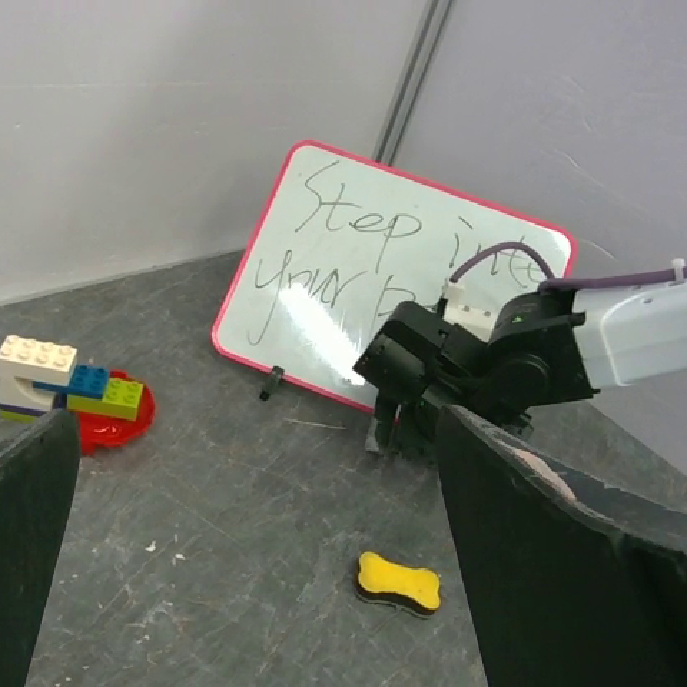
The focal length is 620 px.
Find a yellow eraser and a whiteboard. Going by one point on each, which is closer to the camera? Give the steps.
Yellow eraser: pixel (398, 586), depth: about 52.2 cm
Whiteboard: pixel (365, 236), depth: about 70.9 cm
Depths: 52.2 < 70.9
Closer: yellow eraser
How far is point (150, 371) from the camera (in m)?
0.678
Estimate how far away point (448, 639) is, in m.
0.514
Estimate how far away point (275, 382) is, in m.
0.673
